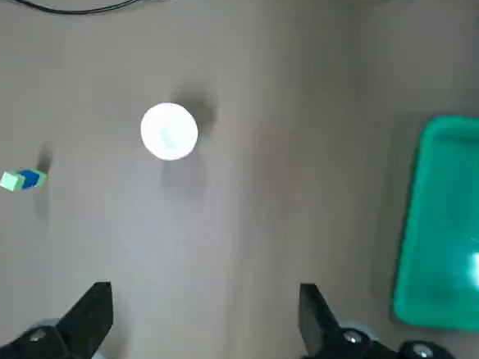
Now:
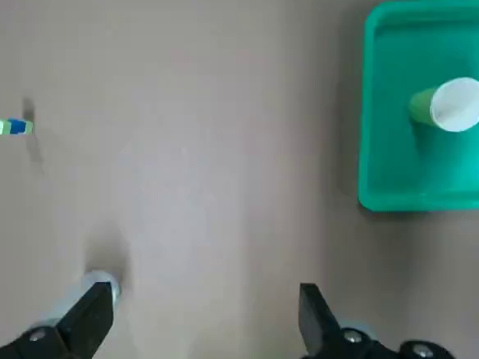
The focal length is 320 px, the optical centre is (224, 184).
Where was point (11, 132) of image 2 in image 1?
[24, 187]
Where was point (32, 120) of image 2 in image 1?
[46, 172]
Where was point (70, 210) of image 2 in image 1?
[70, 277]
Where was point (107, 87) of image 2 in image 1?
[139, 150]
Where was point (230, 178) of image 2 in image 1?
[259, 267]
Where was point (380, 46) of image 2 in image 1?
[433, 154]
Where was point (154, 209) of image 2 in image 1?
[168, 289]
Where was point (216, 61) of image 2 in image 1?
[264, 143]
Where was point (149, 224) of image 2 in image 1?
[159, 305]
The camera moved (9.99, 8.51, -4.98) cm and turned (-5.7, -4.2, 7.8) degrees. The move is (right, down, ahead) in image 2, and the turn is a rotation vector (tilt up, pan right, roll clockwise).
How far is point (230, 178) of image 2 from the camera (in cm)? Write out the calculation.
Match in image 1: (259, 267)
Lens distortion: small
Without the rotation = (259, 267) rotated by (5.7, 4.2, -7.8) degrees = (291, 228)
Disparity in x = 291 - 230 = 61 px
Pixels from centre = 291 - 224 = 67 px
Depth = (focal length · move right - pixels from centre · move ahead) / disparity = (320 · 9.99 - 67 · (-4.98)) / 61 = (3196.8 - (-333.66)) / 61 = 3530.46 / 61 = 57.9 cm
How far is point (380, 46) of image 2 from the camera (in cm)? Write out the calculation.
Match in image 1: (433, 154)
Lens distortion: small
Without the rotation = (433, 154) rotated by (5.7, 4.2, -7.8) degrees = (464, 87)
Disparity in x = 464 - 380 = 84 px
Pixels from centre = 464 - 224 = 240 px
Depth = (focal length · move right - pixels from centre · move ahead) / disparity = (320 · 9.99 - 240 · (-4.98)) / 84 = (3196.8 - (-1195.2)) / 84 = 4392 / 84 = 52.3 cm
